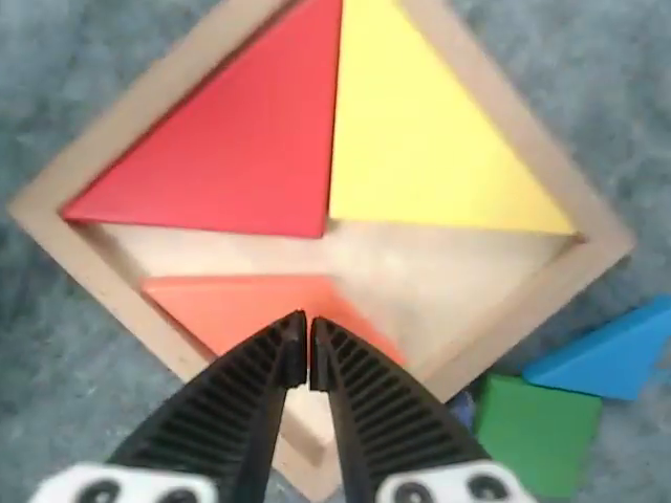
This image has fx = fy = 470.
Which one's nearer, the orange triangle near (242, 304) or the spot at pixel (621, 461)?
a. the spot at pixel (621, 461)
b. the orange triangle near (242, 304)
b

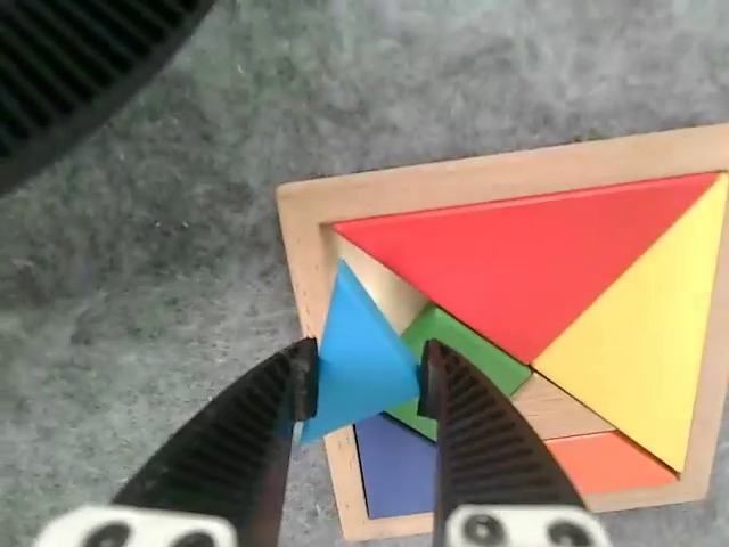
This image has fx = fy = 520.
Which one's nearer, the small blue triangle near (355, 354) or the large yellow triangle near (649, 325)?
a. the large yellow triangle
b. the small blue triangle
b

